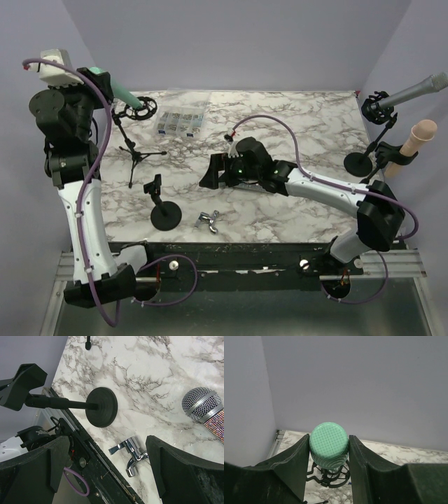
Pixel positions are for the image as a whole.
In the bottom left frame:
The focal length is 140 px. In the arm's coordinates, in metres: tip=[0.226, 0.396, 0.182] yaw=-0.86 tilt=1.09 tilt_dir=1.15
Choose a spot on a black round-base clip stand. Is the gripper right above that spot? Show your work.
Black round-base clip stand: at (102, 406)
Going straight down, the gripper lands at: (161, 433)
Error right in the image: about -0.145 m
Error up in the image: about 0.071 m
Image right, in the arm's axes = (cos(yaw), sin(yaw)) = (cos(-0.86), sin(-0.86)) = (0.652, -0.758)
Image up, in the arm's axes = (-sin(yaw), cos(yaw)) = (0.758, 0.652)
Move = error right * image right + error up * image up = -0.145 * (0.652, -0.758) + 0.071 * (0.758, 0.652) = (-0.041, 0.156) m
New position = tip + move = (0.226, 0.396) + (-0.041, 0.156) = (0.185, 0.552) m
Length of the move = sqrt((-0.041)^2 + 0.156^2) = 0.161 m
Lined up (within 0.02 m)? 0.161 >= 0.02, so no
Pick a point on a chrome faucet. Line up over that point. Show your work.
Chrome faucet: at (134, 455)
Going straight down, the gripper lands at: (161, 433)
Error right in the image: about -0.051 m
Error up in the image: about -0.046 m
Image right, in the arm's axes = (cos(yaw), sin(yaw)) = (cos(-0.86), sin(-0.86)) = (0.652, -0.758)
Image up, in the arm's axes = (-sin(yaw), cos(yaw)) = (0.758, 0.652)
Move = error right * image right + error up * image up = -0.051 * (0.652, -0.758) + (-0.046) * (0.758, 0.652) = (-0.068, 0.009) m
New position = tip + move = (0.226, 0.396) + (-0.068, 0.009) = (0.158, 0.405) m
Length of the move = sqrt((-0.068)^2 + 0.009^2) = 0.069 m
Lined up to begin with (within 0.02 m)? 0.069 >= 0.02, so no
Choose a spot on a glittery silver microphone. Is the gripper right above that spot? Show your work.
Glittery silver microphone: at (206, 411)
Going straight down, the gripper lands at: (161, 433)
Error right in the image: about 0.081 m
Error up in the image: about 0.034 m
Image right, in the arm's axes = (cos(yaw), sin(yaw)) = (cos(-0.86), sin(-0.86)) = (0.652, -0.758)
Image up, in the arm's axes = (-sin(yaw), cos(yaw)) = (0.758, 0.652)
Move = error right * image right + error up * image up = 0.081 * (0.652, -0.758) + 0.034 * (0.758, 0.652) = (0.079, -0.039) m
New position = tip + move = (0.226, 0.396) + (0.079, -0.039) = (0.305, 0.357) m
Length of the move = sqrt(0.079^2 + (-0.039)^2) = 0.088 m
Lined up (within 0.02 m)? 0.088 >= 0.02, so no
